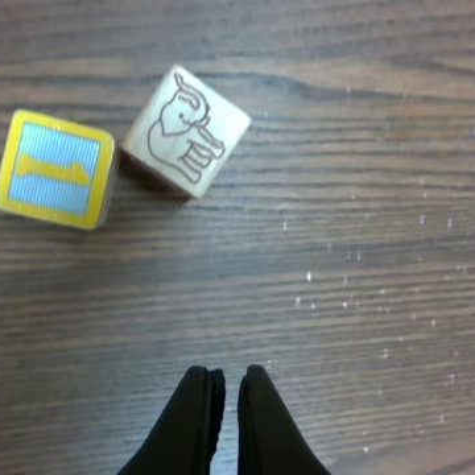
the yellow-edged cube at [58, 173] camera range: 12.6 centimetres
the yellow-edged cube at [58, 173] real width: 3.2 centimetres
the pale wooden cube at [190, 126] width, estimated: 2.9 centimetres
